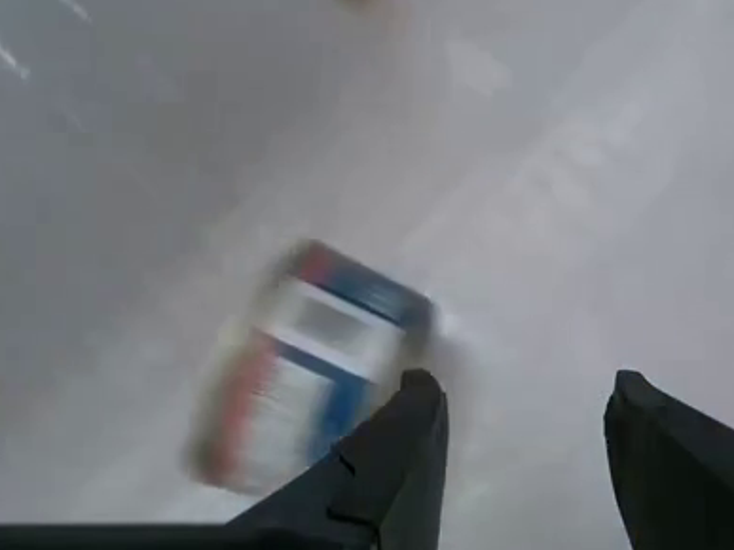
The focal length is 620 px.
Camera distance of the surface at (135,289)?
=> approximately 27.8 centimeters
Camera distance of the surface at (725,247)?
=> approximately 23.1 centimeters
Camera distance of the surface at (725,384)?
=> approximately 21.6 centimeters
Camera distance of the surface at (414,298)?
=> approximately 25.1 centimeters
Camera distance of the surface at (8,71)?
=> approximately 32.3 centimeters
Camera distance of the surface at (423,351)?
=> approximately 24.5 centimeters
